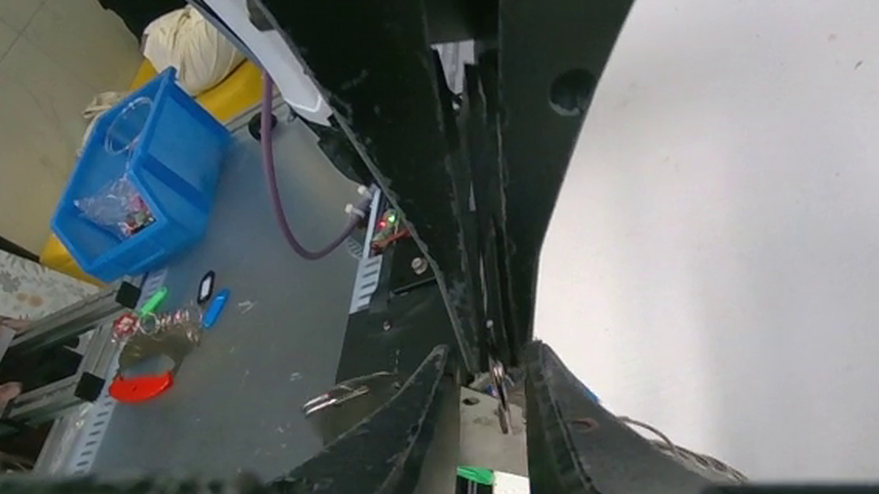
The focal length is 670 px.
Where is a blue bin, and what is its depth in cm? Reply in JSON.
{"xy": [156, 143], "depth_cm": 79.7}
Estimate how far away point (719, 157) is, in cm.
45.4
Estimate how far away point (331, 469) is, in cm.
7.9
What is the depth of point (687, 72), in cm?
51.4
